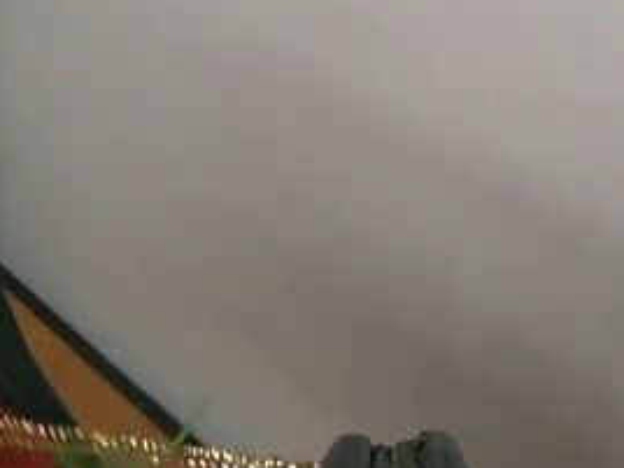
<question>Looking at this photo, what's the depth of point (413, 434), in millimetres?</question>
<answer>The camera is 592 mm from point (413, 434).</answer>
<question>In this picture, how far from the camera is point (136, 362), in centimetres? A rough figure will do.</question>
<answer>Estimated at 82 cm.</answer>
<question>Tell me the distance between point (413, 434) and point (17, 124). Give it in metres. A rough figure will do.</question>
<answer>About 0.48 m, straight-line.</answer>
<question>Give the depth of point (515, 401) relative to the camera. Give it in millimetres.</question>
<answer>Somewhere near 521 mm.</answer>
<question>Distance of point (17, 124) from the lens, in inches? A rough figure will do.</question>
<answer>The camera is 33 in from point (17, 124).</answer>
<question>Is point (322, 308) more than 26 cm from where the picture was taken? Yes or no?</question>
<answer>yes</answer>
